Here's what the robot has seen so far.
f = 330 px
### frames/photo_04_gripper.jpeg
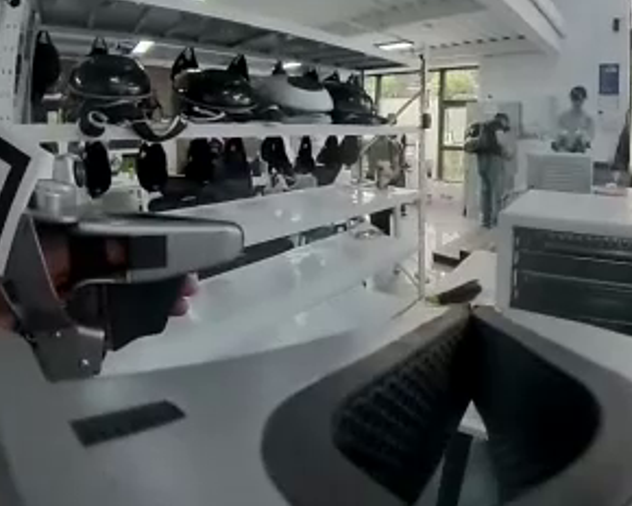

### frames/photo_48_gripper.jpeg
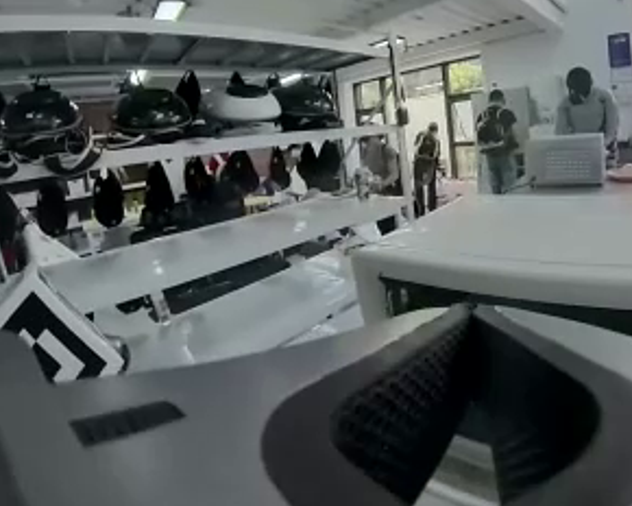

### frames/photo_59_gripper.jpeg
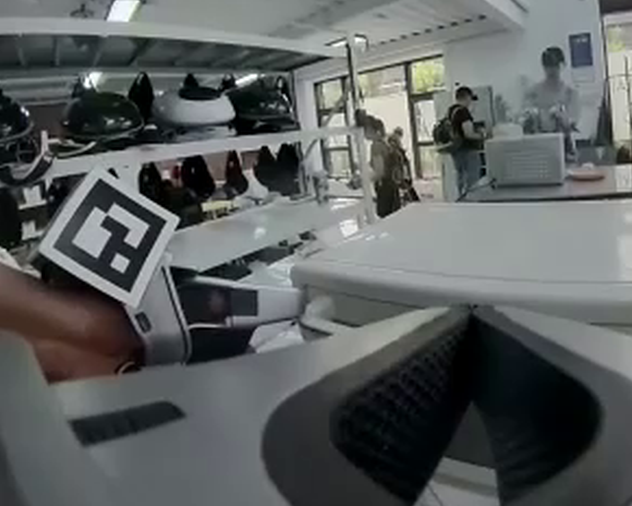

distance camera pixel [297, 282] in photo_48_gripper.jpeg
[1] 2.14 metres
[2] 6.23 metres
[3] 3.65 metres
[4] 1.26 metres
[1] 2.14 metres
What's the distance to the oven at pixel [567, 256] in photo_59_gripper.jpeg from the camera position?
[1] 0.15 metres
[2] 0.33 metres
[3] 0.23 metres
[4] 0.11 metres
[3] 0.23 metres
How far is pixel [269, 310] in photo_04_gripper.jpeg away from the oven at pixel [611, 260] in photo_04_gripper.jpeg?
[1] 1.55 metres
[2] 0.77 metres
[1] 1.55 metres
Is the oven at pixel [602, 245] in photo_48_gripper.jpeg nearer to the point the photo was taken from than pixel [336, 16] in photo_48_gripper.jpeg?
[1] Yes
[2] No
[1] Yes
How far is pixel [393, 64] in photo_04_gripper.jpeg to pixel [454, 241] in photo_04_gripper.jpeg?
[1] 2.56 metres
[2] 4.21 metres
[1] 2.56 metres
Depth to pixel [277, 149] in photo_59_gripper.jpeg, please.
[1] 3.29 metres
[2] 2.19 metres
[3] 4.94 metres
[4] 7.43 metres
[2] 2.19 metres
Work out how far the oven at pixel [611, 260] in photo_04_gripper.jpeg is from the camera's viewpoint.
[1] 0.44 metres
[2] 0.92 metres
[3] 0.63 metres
[1] 0.44 metres
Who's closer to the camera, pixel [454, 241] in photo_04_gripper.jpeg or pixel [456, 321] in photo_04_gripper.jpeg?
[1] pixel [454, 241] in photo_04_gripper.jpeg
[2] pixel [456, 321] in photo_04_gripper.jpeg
[2] pixel [456, 321] in photo_04_gripper.jpeg
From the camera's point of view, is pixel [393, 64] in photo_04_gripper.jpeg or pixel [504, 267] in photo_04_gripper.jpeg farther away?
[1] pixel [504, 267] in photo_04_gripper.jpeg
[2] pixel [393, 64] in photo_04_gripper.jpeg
[2] pixel [393, 64] in photo_04_gripper.jpeg
